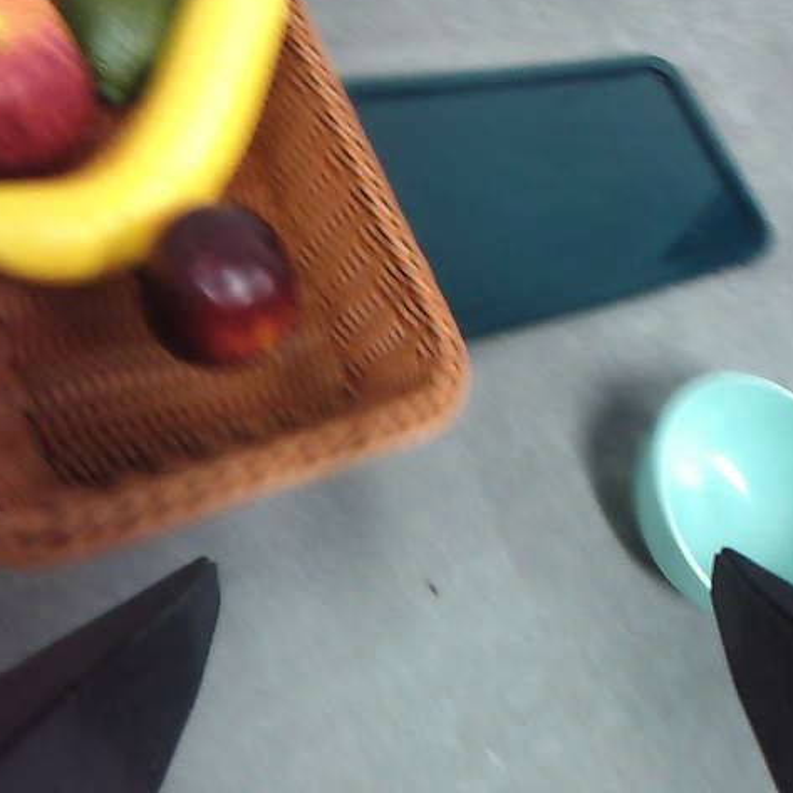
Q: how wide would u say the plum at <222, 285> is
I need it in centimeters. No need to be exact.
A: 6 centimeters
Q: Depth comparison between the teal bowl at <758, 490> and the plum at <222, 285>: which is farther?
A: the teal bowl
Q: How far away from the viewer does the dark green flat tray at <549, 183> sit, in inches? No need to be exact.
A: 18 inches
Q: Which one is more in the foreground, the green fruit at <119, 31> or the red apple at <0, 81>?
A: the red apple
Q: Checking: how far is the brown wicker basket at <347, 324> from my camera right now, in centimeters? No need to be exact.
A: 35 centimeters
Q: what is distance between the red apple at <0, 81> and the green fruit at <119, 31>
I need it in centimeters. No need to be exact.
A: 7 centimeters
